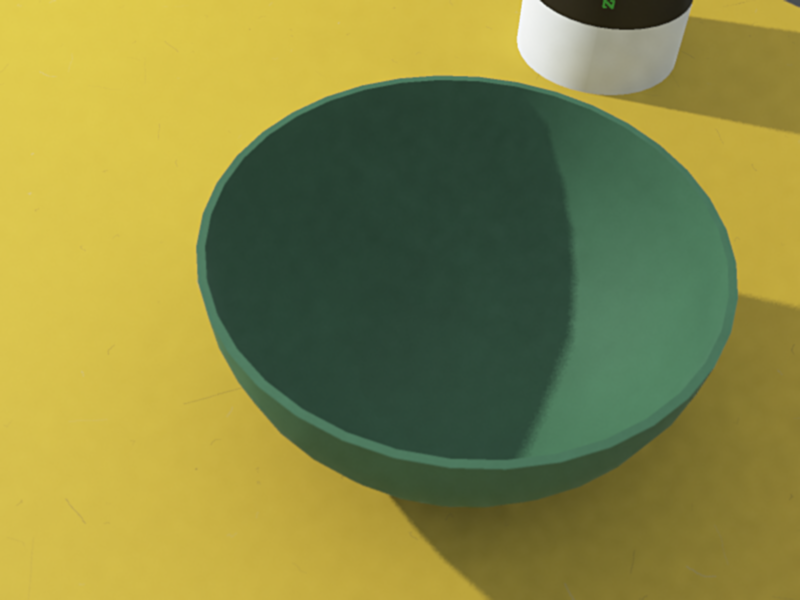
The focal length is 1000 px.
Guess how far the bowl at (465, 287) is from the lens. (Unit: centimetres) Tell me briefly.
Answer: Looks like 42.8 centimeters.
Tell me the distance from the viewpoint to the spot at (397, 310). (Unit: centimetres) Tell me briefly.
Answer: 42.1 centimeters from the camera.
Estimate the distance from the camera to the spot at (681, 299). (Unit: centimetres) Answer in a sentence.
Answer: I'd say 37.1 centimeters.
Need the camera-distance difference: the spot at (256, 125) minus the spot at (619, 140). (Unit: centimetres) Tell me briefly.
Answer: Approximately 11.2 centimeters.
Estimate how far from the lens the spot at (437, 372) is. (Unit: centimetres) Tell me briefly.
Answer: About 40.1 centimeters from the camera.
Given 27 centimeters, is the spot at (501, 191) nearer the camera than that?
Answer: No
Could you check if the spot at (60, 593) is closer to the camera than 16 centimeters?
Answer: No
